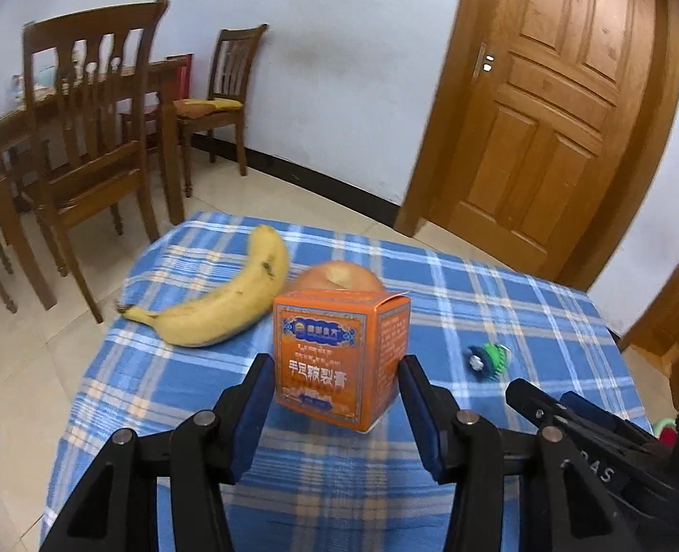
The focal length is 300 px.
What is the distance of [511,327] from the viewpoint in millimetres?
257

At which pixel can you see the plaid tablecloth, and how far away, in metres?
(512, 303), 0.286 metres

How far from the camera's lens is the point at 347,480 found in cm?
13.8

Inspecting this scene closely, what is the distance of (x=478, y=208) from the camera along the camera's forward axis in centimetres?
136.1

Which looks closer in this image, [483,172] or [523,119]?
[523,119]

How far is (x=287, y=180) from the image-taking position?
163.9 centimetres

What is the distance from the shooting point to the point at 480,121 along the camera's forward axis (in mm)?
1140

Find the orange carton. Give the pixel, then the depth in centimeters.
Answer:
(340, 354), 10.0 centimeters

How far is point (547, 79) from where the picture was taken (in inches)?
33.09

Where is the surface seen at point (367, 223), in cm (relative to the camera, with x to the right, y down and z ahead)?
(13.7, -25.7, 144.2)

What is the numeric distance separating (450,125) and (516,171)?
0.398 metres

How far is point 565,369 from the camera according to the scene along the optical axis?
22.5 centimetres

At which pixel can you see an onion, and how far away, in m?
[338,276], 0.177 m

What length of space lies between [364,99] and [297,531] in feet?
4.623

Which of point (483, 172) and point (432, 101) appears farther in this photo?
point (483, 172)

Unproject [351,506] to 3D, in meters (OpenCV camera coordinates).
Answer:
(0.006, 0.126, 0.126)

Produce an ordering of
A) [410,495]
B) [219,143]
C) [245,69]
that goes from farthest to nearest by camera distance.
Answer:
[219,143]
[245,69]
[410,495]

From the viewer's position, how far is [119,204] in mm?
1243

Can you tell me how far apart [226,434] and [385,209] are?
1.411 metres

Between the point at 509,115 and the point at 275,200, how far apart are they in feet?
4.032
